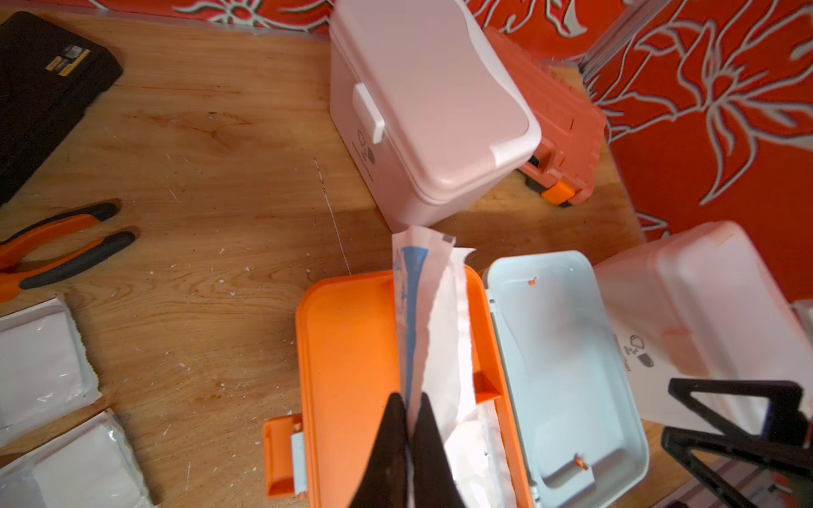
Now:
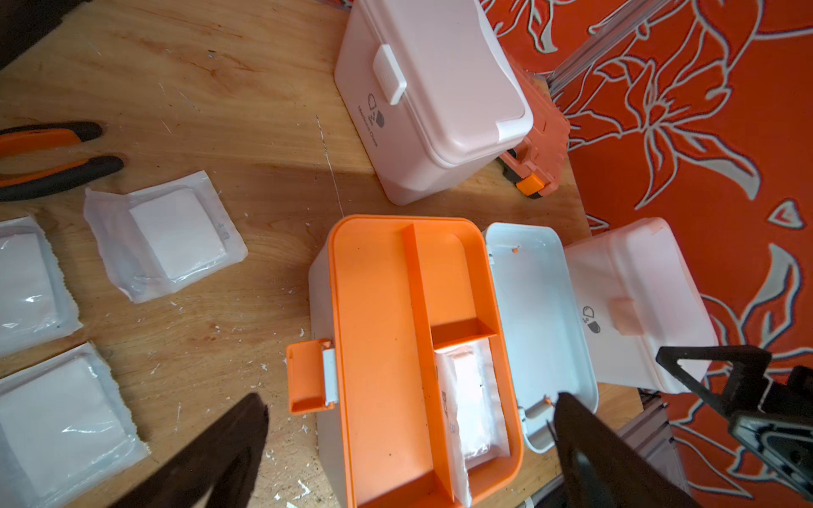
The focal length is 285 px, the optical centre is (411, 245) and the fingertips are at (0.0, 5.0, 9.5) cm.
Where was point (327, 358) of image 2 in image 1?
[296, 444]
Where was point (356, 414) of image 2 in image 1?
[330, 503]
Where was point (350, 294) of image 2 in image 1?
[324, 366]
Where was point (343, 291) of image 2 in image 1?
[316, 362]
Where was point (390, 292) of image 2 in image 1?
[371, 357]
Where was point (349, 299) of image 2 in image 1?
[323, 370]
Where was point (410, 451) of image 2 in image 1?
out of view
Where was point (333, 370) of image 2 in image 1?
[303, 456]
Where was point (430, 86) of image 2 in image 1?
[408, 123]
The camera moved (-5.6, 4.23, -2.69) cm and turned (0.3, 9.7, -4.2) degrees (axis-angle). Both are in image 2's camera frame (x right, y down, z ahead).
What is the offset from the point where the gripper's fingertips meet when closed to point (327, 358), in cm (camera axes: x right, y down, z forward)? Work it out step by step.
Same point in image 1: (296, 444)
Lens distortion: small
With the camera's turn undone = (296, 444) rotated by (-0.3, -9.7, 4.2) degrees = (218, 454)
Disparity in x = 218 - 327 = -109 px
Pixels from centre = 218 - 411 = -193 px
Depth = (focal length * move right - pixels from centre * move ahead) / disparity = (285 * (-5.6) - (-193) * (-2.69)) / (-109) = (-1596 - 519.17) / (-109) = -2115.17 / (-109) = 19.4 cm
Right of the camera ~ -5.7 cm
Down from the camera ~ 7.2 cm
From the fingertips = (right, down, depth) - fingertips = (-5.7, 7.2, 19.4) - (0.0, 5.0, 9.5) = (-5.7, 2.2, 9.9) cm
Would closing now pinch that exact spot? no
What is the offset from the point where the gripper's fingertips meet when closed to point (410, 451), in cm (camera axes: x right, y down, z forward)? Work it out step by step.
Same point in image 1: out of view, so can't triangulate
Estimated depth ~ 22.8 cm
Right of the camera ~ -0.1 cm
Down from the camera ~ 15.4 cm
From the fingertips = (right, down, depth) - fingertips = (-0.1, 15.4, 22.8) - (0.0, 5.0, 9.5) = (-0.1, 10.4, 13.3) cm
Would closing now pinch that exact spot? no
